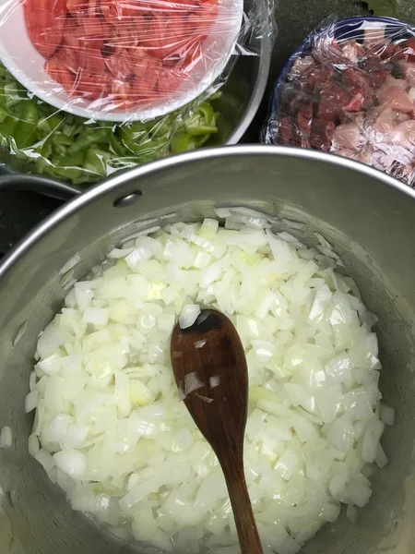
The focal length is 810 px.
Input: Is the camera more than 44 centimeters away from the wooden spoon handle?
Output: yep
Input: Looking at this photo, what's the depth of the wooden spoon?
Output: Around 60.2 centimeters.
Input: What's the camera depth reading for the point at x=364, y=235?
Output: I'd estimate 60.6 centimeters.
